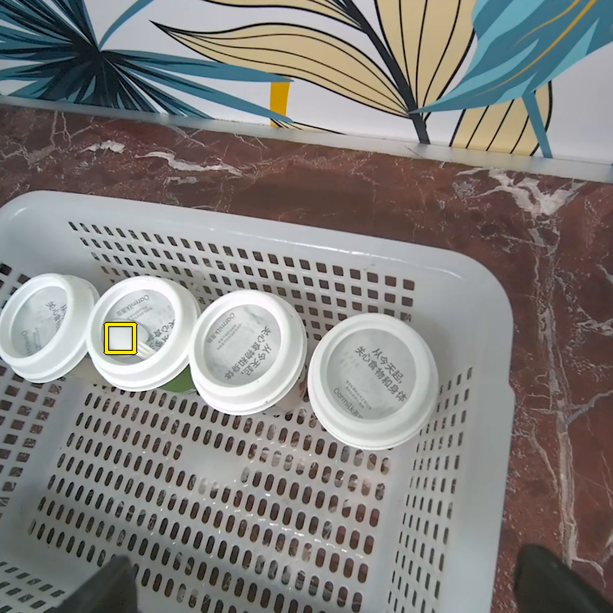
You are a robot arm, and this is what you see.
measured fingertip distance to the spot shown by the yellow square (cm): 21
